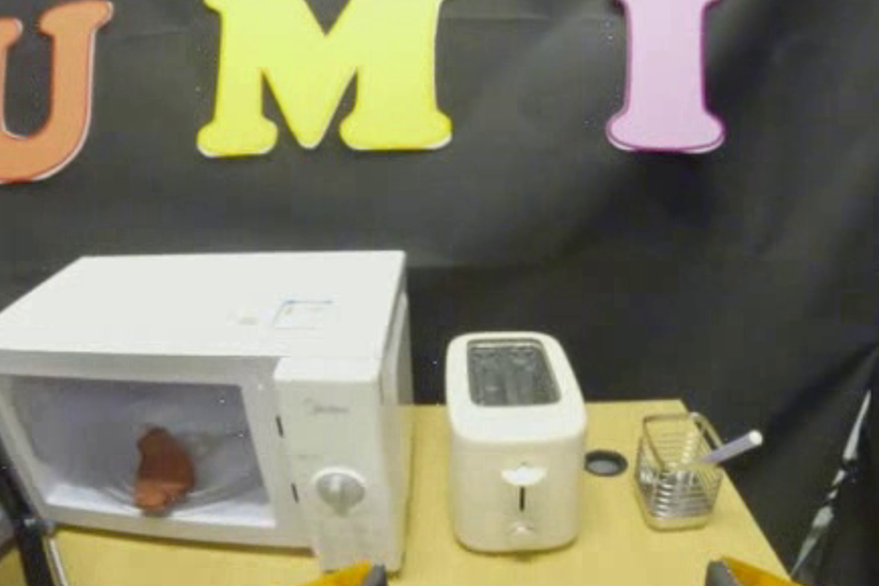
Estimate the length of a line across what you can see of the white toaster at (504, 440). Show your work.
Real span ~ 12.1 cm
Edges: (451, 443), (584, 438)
Span in the image = sqrt((584 - 451)**2 + (443 - 438)**2) = 133 px
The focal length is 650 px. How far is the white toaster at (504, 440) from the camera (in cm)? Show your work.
Distance = focal length * real span / span in the image = 650 * 12.1 / 133 = 59.1 cm
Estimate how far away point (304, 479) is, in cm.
49.3
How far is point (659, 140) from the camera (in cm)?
87.2
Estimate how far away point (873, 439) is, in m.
1.055
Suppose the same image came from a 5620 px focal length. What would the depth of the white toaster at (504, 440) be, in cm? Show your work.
Distance = focal length * real span / span in the image = 5620 * 12.1 / 133 = 511.3 cm
